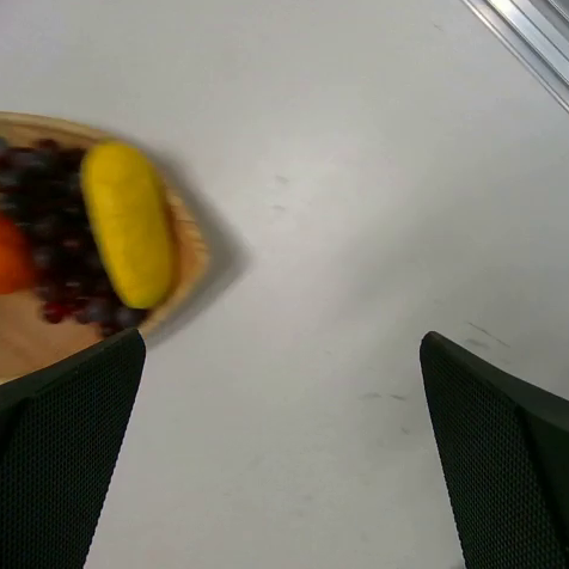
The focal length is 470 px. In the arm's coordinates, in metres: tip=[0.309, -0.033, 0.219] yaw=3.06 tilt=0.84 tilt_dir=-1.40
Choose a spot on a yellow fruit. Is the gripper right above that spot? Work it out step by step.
Yellow fruit: at (123, 193)
Going straight down, the gripper lands at: (366, 289)
Gap right in the picture ≈ -0.162 m
Gap up in the picture ≈ 0.068 m
Picture right, in the arm's axes = (cos(yaw), sin(yaw)) = (cos(3.06), sin(3.06)) = (-0.997, 0.082)
Picture up, in the arm's axes = (-sin(yaw), cos(yaw)) = (-0.082, -0.997)
Move = gap right × picture right + gap up × picture up = -0.162 × (-0.997, 0.082) + 0.068 × (-0.082, -0.997) = (0.156, -0.081) m
Goal = tip + move = (0.309, -0.033) + (0.156, -0.081) = (0.465, -0.114) m
Length of the move = √(0.156² + (-0.081)²) = 0.176 m
Lined up (within 0.02 m)? 0.176 ≥ 0.02, so no
